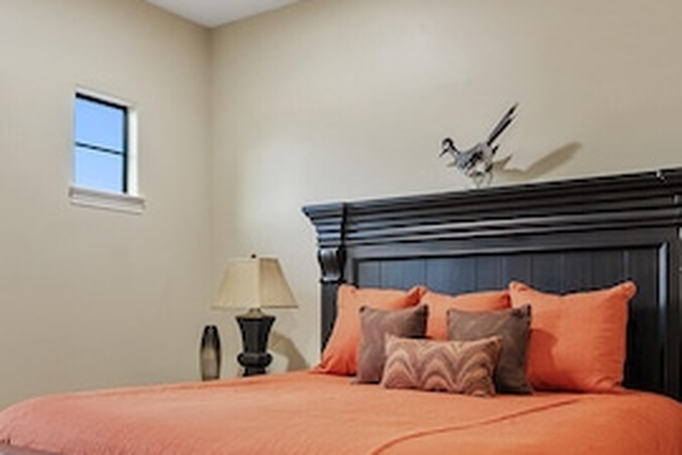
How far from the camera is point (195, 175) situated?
16.1 feet

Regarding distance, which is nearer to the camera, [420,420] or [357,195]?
[420,420]

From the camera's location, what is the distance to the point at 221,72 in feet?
16.5

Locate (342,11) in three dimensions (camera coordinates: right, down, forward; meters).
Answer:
(0.01, -1.18, 4.50)

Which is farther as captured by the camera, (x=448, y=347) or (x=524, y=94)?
(x=524, y=94)

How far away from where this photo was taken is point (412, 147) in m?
4.13

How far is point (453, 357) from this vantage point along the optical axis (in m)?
2.76

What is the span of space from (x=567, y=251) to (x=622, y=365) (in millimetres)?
623

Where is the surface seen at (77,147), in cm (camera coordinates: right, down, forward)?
(-144, -41, 430)

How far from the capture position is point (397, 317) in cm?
323

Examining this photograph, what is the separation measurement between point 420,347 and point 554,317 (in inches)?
23.3

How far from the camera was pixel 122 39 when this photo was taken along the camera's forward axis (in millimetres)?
4518

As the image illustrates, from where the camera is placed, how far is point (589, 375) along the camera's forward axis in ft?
9.53

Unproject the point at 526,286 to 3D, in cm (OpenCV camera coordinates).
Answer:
(84, 28, 347)

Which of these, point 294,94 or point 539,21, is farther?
point 294,94

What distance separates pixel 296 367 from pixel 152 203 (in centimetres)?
128

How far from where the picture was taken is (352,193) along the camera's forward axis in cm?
432

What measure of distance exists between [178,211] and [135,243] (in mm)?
400

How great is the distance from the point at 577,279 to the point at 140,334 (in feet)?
8.02

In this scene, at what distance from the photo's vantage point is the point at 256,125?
480 centimetres

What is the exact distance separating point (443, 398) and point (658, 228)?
130 cm

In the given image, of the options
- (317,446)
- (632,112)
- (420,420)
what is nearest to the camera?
(317,446)

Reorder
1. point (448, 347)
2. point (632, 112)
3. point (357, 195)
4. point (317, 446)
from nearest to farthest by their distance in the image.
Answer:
1. point (317, 446)
2. point (448, 347)
3. point (632, 112)
4. point (357, 195)
